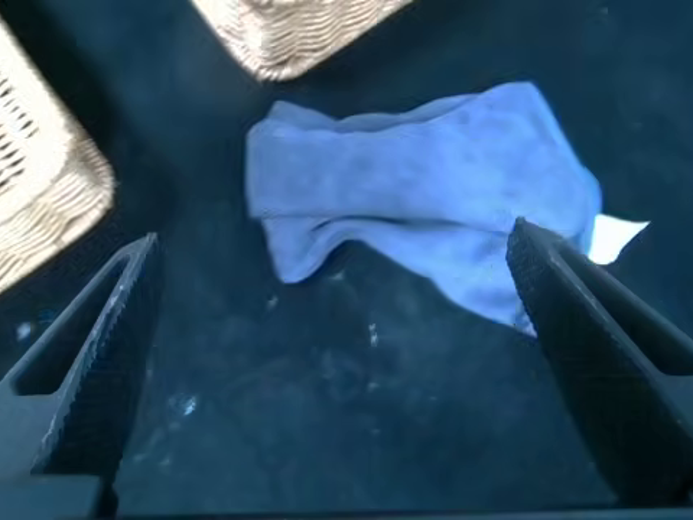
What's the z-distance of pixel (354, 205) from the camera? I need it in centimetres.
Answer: Approximately 21.8 cm.
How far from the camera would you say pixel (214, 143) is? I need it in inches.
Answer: 9.8 in, roughly.
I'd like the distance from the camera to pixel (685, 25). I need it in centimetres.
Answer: 31.5 cm, roughly.
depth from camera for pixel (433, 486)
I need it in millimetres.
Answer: Looks like 246 mm.
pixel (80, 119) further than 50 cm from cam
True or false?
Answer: false
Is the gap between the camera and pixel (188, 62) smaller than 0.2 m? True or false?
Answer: false
